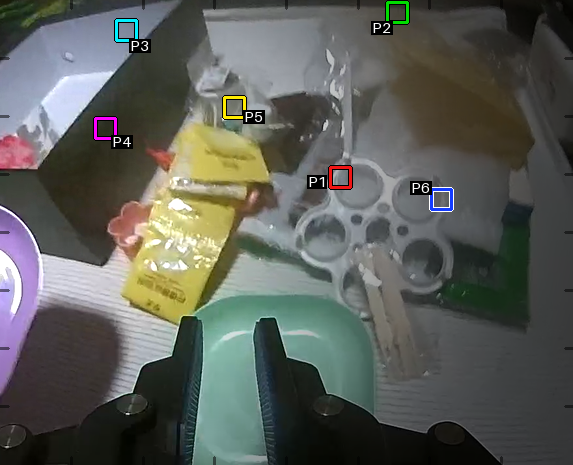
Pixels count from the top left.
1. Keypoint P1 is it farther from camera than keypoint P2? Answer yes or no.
No
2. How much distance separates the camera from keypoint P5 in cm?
Around 35.7 centimeters
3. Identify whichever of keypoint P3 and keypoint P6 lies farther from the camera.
Keypoint P3
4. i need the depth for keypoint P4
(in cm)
Around 29.4 centimeters
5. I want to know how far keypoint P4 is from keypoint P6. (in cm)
Around 26.4 centimeters
